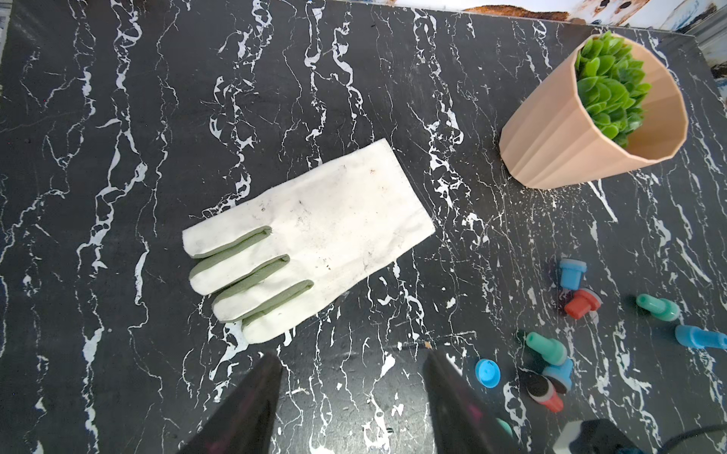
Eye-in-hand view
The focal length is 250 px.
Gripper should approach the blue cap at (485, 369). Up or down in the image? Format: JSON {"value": "down"}
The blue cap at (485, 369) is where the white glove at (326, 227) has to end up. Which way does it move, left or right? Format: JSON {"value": "right"}
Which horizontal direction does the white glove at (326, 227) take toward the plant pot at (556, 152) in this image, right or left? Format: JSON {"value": "right"}
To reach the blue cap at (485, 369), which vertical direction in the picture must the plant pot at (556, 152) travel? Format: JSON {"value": "down"}
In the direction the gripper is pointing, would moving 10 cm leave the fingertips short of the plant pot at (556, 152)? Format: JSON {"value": true}
